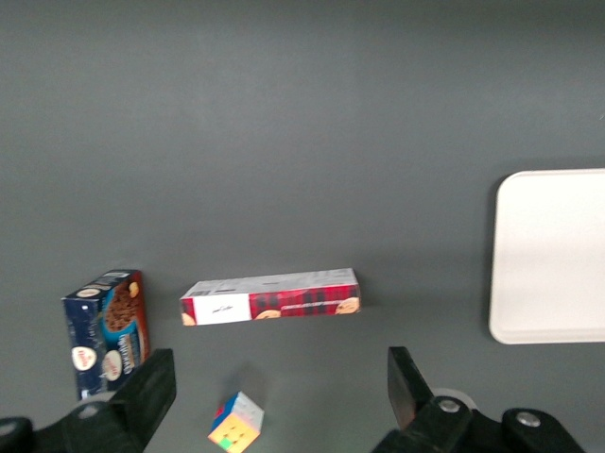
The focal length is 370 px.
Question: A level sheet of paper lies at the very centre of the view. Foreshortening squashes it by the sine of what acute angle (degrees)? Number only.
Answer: 80

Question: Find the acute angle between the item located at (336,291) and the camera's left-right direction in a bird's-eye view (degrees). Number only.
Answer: 5

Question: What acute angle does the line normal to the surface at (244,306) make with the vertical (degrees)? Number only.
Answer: 3

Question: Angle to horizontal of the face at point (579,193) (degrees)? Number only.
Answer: 0

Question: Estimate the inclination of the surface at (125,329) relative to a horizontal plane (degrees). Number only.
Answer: 85

